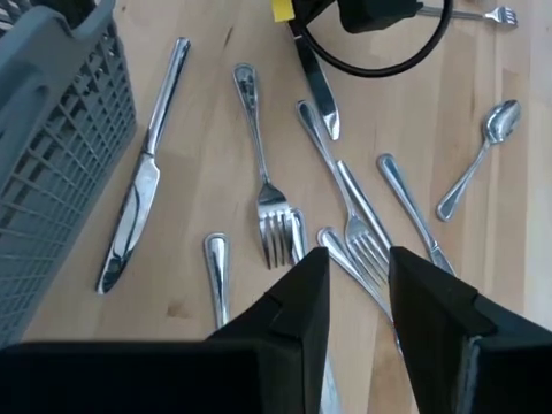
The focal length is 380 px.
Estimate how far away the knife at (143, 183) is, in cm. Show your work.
True size: about 21.5 cm
Edges: (108, 291), (189, 46)
Size in the image = sqrt((189 - 108)^2 + (291 - 46)^2) = 258 px
Depth = focal length * true size / size in the image = 380 * 21.5 / 258 = 31.7 cm
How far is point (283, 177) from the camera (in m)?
0.345
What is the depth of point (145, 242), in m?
0.294
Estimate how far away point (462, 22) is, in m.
0.466
